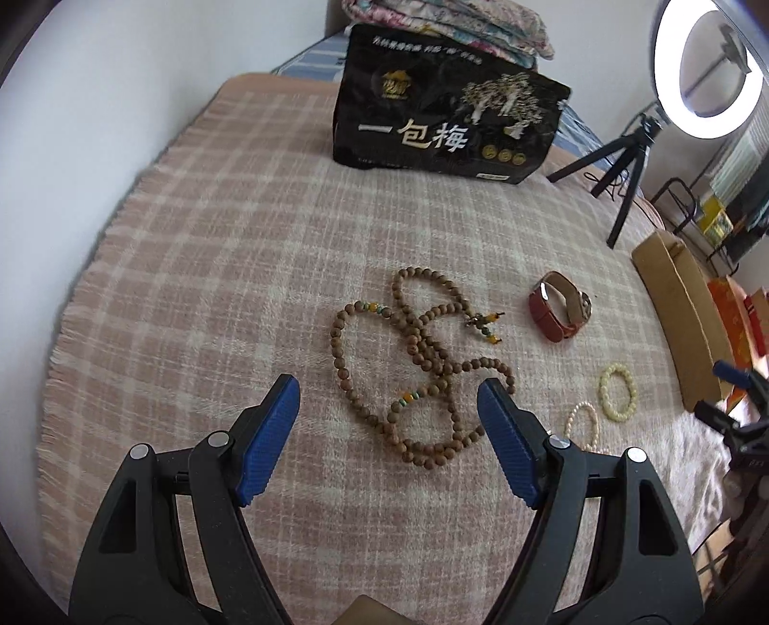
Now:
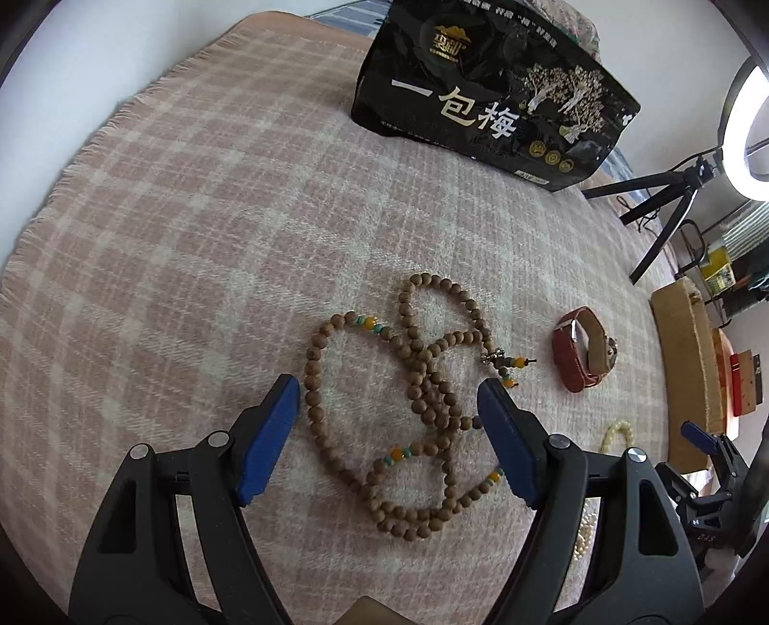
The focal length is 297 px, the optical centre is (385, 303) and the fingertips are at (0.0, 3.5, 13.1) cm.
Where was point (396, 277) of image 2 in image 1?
[388, 274]
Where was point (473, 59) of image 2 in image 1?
[418, 93]
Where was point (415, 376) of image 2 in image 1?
[411, 338]
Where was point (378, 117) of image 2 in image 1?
[355, 155]
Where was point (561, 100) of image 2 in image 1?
[498, 105]
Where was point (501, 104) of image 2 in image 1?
[449, 123]
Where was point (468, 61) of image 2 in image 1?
[414, 96]
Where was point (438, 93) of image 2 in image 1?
[396, 128]
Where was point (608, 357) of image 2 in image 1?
[584, 309]
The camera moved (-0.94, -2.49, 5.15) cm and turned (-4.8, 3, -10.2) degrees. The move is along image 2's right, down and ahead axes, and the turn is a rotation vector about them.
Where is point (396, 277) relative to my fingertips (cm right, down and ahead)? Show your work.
Same point in image 1: (388, 274)
Lens distortion: small
Without the rotation = (388, 274) rotated by (4.8, -3, 10.2) degrees = (380, 248)
Shift in y = 248 - 277 = -29 px
Pixels from centre = 248 - 303 = -55 px
Depth = (focal length × move down - pixels from centre × move ahead) / shift = (297 × (-2.49) - (-55) × 5.15) / (-29) = (-739.53 - (-283.25)) / (-29) = -456.28 / (-29) = 15.7 cm
Right of the camera = (x - centre x) × depth / focal length = (396 - 385) × 15.7 / 297 = 0.6 cm
Down from the camera = (y - centre y) × depth / focal length = (277 - 303) × 15.7 / 297 = -1.4 cm
From the fingertips = (right, down, depth) - fingertips = (0.6, -1.4, 15.7) - (0.0, 3.5, 13.1) = (0.6, -4.9, 2.6) cm
Is that point where the fingertips would close? no
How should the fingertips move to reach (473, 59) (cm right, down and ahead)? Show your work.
Same point in image 1: (418, 93)
Lens distortion: too large to triangulate
Depth ≈ 14.7 cm
Right of the camera ≈ 6.1 cm
Down from the camera ≈ -16.9 cm
From the fingertips = (right, down, depth) - fingertips = (6.1, -16.9, 14.7) - (0.0, 3.5, 13.1) = (6.1, -20.4, 1.6) cm
Is that point where the fingertips would close? no
